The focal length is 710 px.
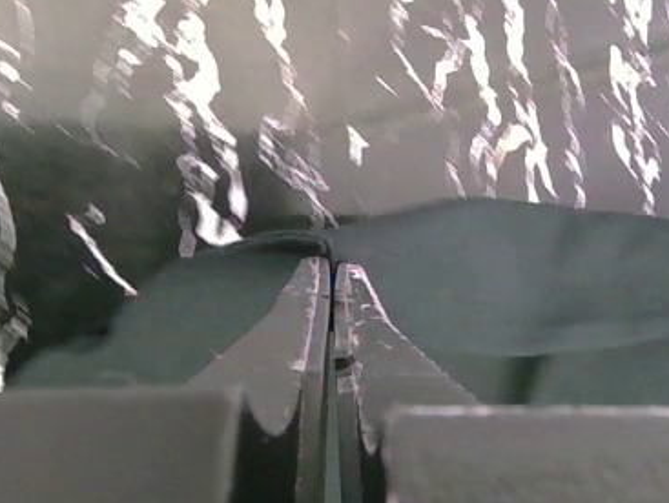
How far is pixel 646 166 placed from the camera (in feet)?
1.587

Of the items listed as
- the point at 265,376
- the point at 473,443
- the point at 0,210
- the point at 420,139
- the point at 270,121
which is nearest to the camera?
the point at 473,443

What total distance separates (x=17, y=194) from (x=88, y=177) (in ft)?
0.083

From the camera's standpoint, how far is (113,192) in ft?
0.870

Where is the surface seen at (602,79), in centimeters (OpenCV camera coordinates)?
(17.6, -11.3, 45.6)

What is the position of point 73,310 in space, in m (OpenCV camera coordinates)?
(-0.093, 0.021, 0.256)

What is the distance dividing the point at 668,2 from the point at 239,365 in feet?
1.743

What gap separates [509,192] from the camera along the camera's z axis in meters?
0.398

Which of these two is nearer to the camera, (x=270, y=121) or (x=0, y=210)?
(x=0, y=210)

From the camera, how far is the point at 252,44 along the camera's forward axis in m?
0.300

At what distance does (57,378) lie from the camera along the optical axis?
0.245 metres

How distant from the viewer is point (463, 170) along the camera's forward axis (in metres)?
0.376

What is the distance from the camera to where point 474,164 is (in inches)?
15.01

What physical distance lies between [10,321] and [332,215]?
0.142 meters

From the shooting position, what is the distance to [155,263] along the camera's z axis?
10.82 inches

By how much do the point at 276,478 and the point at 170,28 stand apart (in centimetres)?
26.0

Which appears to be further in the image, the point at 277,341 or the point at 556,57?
the point at 556,57

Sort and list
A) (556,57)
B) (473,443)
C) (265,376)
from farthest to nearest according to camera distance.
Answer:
(556,57)
(265,376)
(473,443)

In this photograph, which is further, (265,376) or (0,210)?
(0,210)

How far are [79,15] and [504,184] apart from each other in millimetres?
240

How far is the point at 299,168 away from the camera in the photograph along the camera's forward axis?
12.38 inches

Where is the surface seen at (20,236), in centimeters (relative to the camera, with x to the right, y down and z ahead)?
(-10.8, -0.6, 24.6)

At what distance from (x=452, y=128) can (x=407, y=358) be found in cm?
29.2
